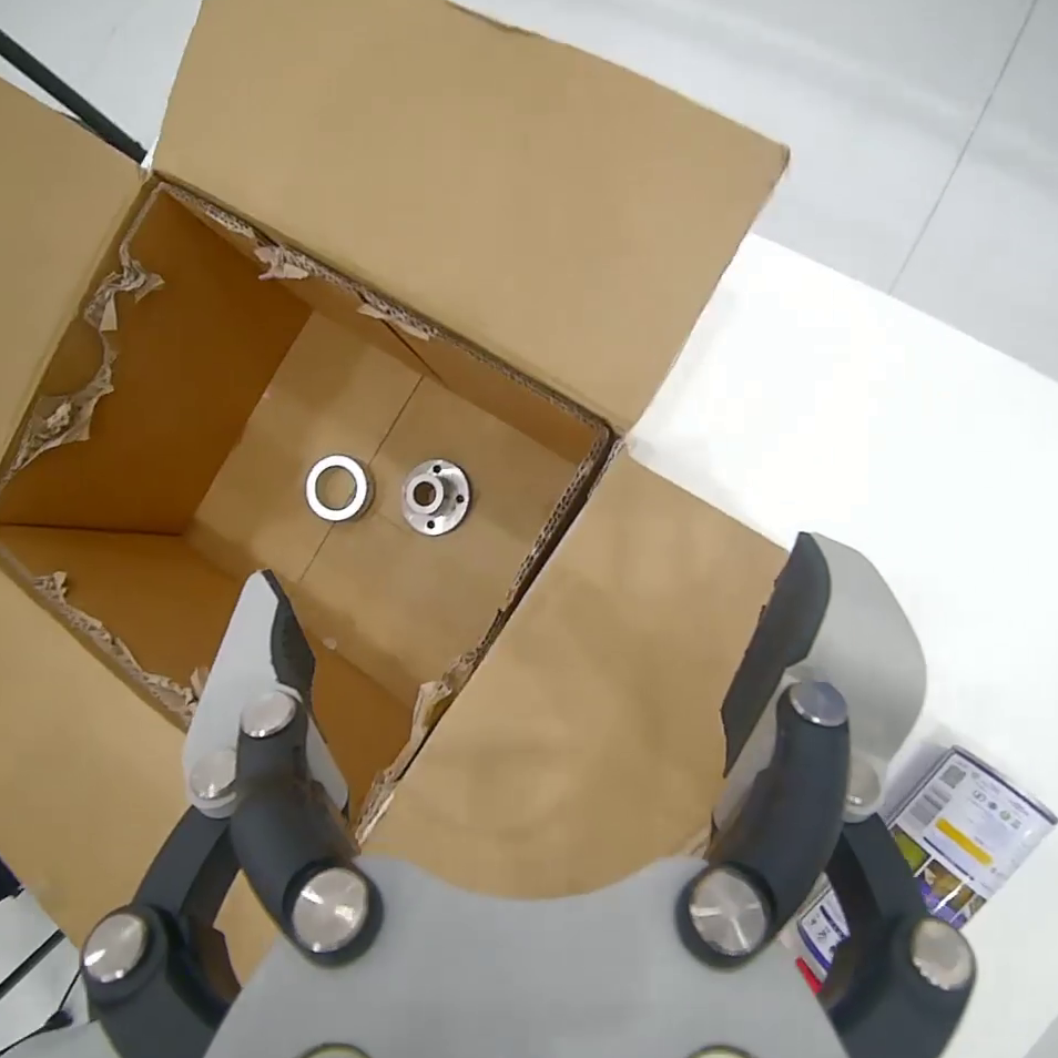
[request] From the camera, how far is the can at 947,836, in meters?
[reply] About 0.294 meters
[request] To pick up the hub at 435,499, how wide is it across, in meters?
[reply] About 0.050 meters
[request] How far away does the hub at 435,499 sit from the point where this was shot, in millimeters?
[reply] About 403 millimeters
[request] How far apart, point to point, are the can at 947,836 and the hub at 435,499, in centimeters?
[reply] About 38.3 centimeters
